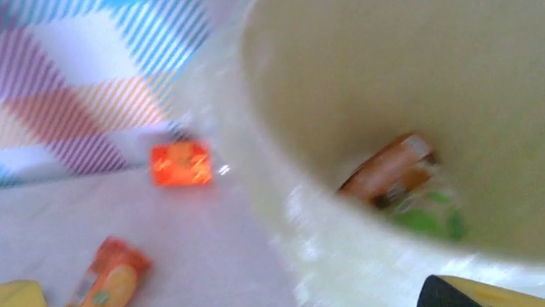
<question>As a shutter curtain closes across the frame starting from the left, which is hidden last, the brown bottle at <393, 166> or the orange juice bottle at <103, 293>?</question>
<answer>the brown bottle</answer>
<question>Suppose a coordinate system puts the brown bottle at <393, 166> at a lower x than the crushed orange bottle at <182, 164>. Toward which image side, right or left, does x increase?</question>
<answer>left</answer>
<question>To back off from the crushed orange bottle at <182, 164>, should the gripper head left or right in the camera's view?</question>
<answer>right</answer>
